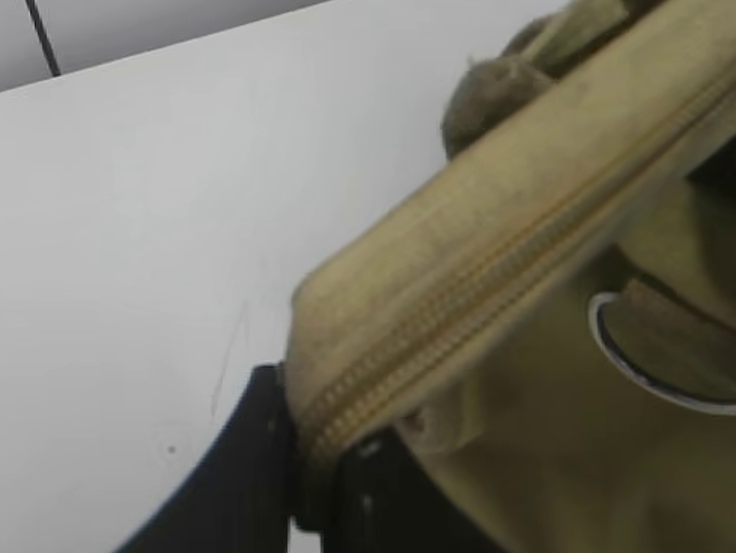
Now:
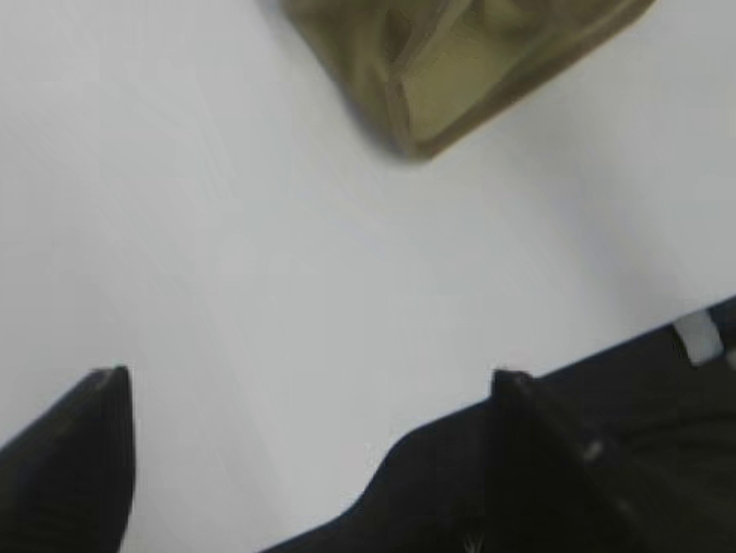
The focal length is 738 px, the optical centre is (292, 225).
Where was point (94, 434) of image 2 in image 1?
on the gripper
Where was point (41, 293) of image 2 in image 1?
out of view
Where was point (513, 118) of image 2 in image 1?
out of view
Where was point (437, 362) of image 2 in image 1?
out of view
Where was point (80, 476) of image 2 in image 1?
on the gripper
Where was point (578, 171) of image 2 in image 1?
out of view
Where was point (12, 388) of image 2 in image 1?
out of view
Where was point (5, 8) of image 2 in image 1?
out of view
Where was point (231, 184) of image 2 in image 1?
out of view
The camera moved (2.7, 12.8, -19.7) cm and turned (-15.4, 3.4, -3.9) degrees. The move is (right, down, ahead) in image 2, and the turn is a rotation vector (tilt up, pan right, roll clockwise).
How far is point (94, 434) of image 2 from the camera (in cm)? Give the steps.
In image 1: it moves with the camera, so can't triangulate
Depth by eye ≈ 9.9 cm
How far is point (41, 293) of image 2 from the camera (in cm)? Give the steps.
In image 1: out of view, so can't triangulate
Depth by eye ≈ 41.1 cm
